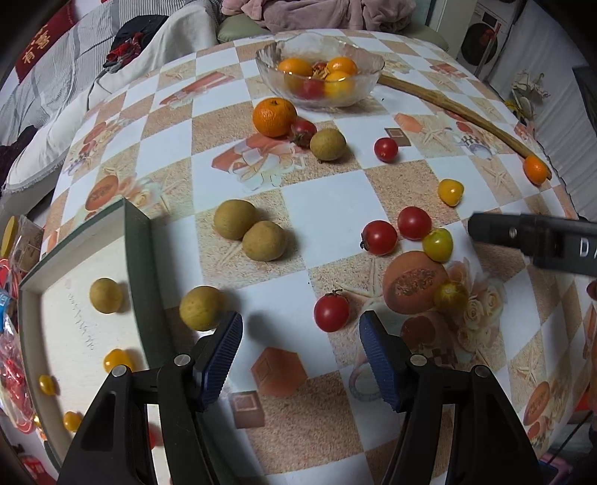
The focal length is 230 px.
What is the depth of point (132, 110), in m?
0.214
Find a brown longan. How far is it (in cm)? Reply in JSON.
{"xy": [200, 308], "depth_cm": 11.0}
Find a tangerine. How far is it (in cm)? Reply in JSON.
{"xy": [274, 117], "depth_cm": 15.5}
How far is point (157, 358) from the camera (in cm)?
10.3
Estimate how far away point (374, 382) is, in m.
0.117
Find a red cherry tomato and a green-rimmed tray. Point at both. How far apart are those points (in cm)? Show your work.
Red cherry tomato: pixel (331, 312), depth ≈ 11.5 cm
Green-rimmed tray: pixel (139, 254), depth ≈ 12.9 cm
Difference in the image plane ≈ 12.8 cm
Depth difference = 12.9 - 11.5 = 1.4 cm
Straight-line distance = sqrt(difference in the image plane^2 + depth difference^2) = sqrt(12.8^2 + 1.4^2) = 12.9 cm
